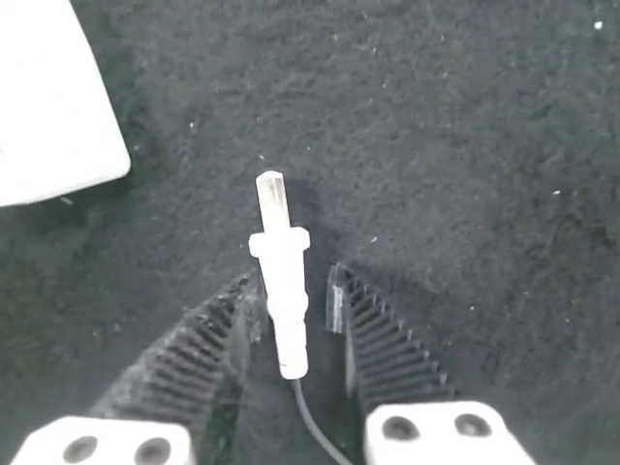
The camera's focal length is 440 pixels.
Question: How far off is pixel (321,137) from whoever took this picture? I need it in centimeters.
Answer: 12.0

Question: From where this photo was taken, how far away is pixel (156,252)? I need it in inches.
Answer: 4.9

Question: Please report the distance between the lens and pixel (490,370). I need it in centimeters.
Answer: 13.4

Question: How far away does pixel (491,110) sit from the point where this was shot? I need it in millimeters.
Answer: 120

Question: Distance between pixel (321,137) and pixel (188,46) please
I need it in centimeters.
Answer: 4.1

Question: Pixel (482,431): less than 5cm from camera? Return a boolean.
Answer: False

